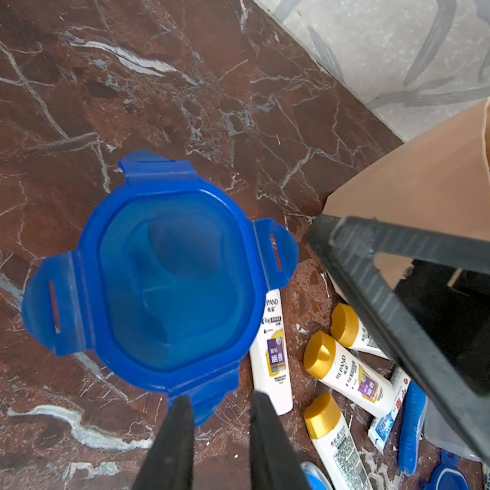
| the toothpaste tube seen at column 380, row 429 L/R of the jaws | right |
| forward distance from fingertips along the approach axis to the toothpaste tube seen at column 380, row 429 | 17 centimetres |
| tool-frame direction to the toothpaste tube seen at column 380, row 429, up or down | down |
